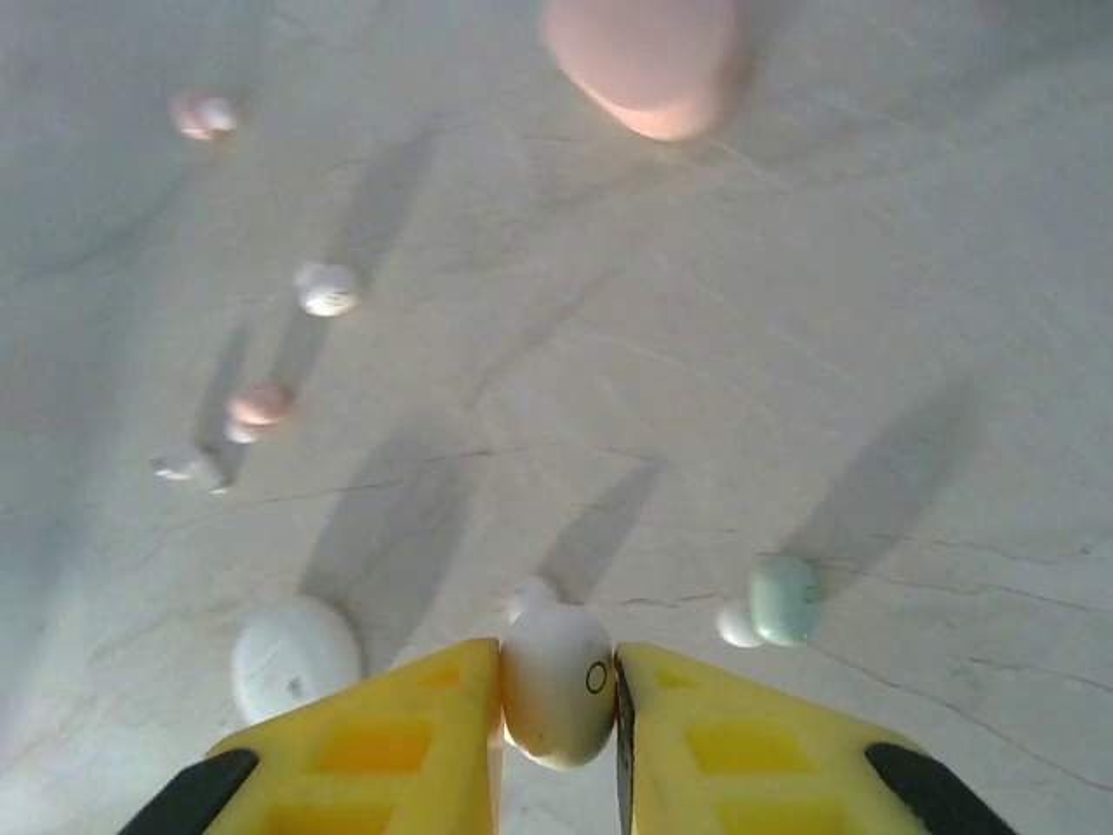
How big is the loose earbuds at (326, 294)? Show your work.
Real size ≈ 1.9 cm
Edges: (326, 263), (326, 317)
Size in the image = 317 - 263 = 54 px
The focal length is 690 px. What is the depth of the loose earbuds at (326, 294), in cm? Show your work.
Depth = focal length × real size / size in the image = 690 × 1.9 / 54 = 24.3 cm
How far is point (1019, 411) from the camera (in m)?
0.154
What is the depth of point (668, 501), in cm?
19.0
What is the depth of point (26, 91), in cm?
36.6
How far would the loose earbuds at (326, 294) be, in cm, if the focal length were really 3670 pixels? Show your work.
Depth = focal length × real size / size in the image = 3670 × 1.9 / 54 = 129.1 cm
